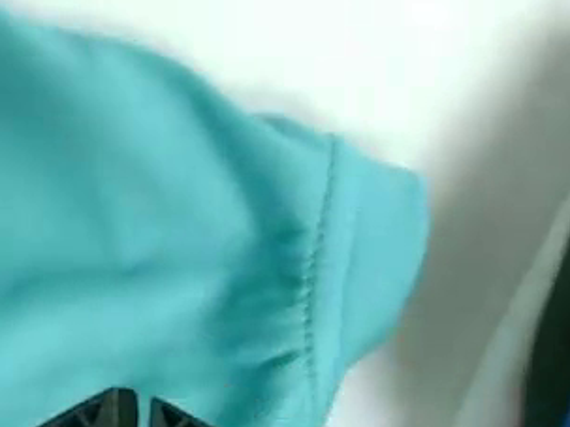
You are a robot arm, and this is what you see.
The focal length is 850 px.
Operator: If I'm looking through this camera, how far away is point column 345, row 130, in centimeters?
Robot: approx. 21.0cm
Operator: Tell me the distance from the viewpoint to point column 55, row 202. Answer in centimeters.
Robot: approx. 19.9cm
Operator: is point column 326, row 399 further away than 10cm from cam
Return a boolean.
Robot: true
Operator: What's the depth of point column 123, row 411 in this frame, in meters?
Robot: approx. 0.125m
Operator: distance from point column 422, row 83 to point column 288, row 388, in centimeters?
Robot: approx. 8.0cm
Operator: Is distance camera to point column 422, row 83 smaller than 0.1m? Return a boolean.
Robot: false
